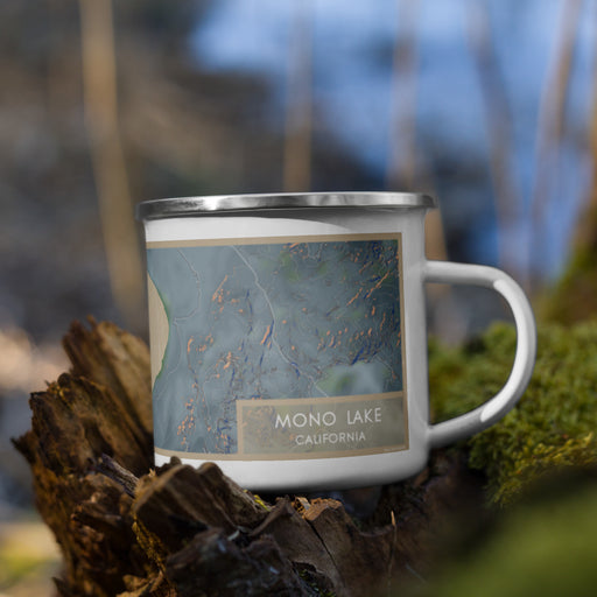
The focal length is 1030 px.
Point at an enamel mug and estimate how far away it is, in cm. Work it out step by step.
Location: (302, 336)
Edge pixels: (148, 297), (522, 388)
Span in the image = sqrt((522 - 148)^2 + (388 - 297)^2) = 385 px
Actual span: about 11.0 cm
Distance from the camera = focal length * actual span / span in the image = 1030 * 11.0 / 385 = 29.4 cm
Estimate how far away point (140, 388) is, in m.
0.353
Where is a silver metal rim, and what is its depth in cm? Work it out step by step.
Location: (276, 203)
Edge pixels: (137, 208), (433, 198)
Span in the image = sqrt((433 - 137)^2 + (208 - 198)^2) = 296 px
Actual span: about 8.3 cm
Distance from the camera = focal length * actual span / span in the image = 1030 * 8.3 / 296 = 28.9 cm
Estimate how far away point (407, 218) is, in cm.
30.6
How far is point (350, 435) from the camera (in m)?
0.293
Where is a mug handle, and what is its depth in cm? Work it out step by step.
Location: (521, 355)
Edge pixels: (486, 427), (491, 268)
Span in the image = sqrt((491 - 486)^2 + (427 - 268)^2) = 159 px
Actual span: about 4.8 cm
Distance from the camera = focal length * actual span / span in the image = 1030 * 4.8 / 159 = 31.1 cm
